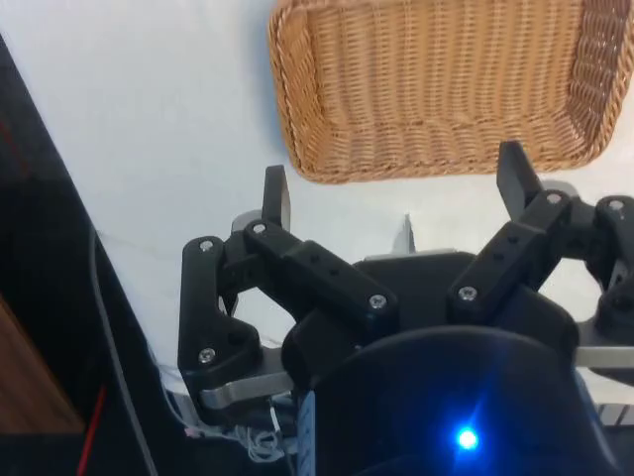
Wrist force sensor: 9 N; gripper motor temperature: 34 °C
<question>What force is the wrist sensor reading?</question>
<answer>9 N</answer>
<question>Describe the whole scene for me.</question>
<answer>A black two-fingered gripper with a glowing blue light reaches over a white surface, its fingers open. Ahead of it is a tan woven basket that looks empty in the part that can be seen. Off to the left, past the edge of the surface, it is dark, with some cables and a brown patch.</answer>
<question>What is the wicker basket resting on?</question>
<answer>The wicker basket is resting on a white surface.</answer>
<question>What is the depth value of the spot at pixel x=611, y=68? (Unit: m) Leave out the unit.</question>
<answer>0.511</answer>
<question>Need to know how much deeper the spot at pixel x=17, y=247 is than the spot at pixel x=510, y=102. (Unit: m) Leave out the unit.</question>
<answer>1.062</answer>
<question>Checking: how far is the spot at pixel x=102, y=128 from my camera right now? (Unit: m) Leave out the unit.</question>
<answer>0.624</answer>
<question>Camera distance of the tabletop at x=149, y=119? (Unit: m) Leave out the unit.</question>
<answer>0.615</answer>
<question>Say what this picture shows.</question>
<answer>It shows an open black robot gripper in front of a woven basket on a white surface.</answer>
